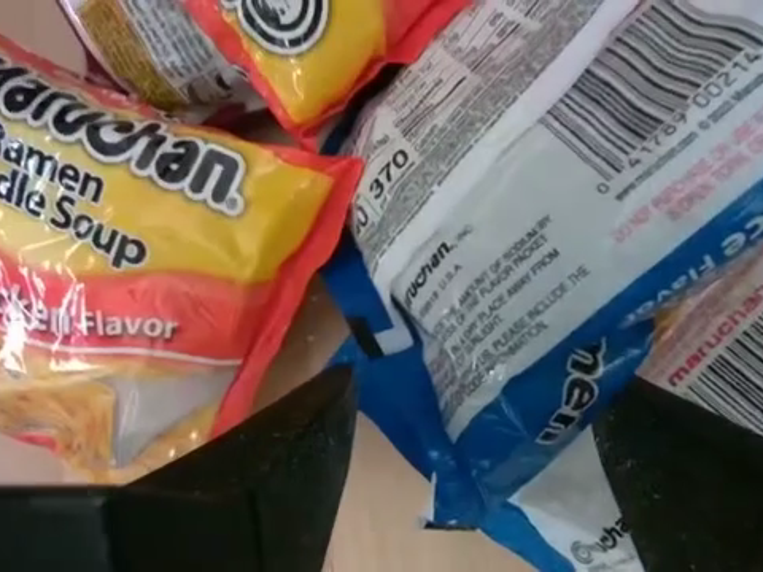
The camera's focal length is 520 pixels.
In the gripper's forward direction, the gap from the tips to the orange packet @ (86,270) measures 2.4 cm.
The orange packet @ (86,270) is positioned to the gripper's left.
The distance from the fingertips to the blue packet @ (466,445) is 1.4 cm.
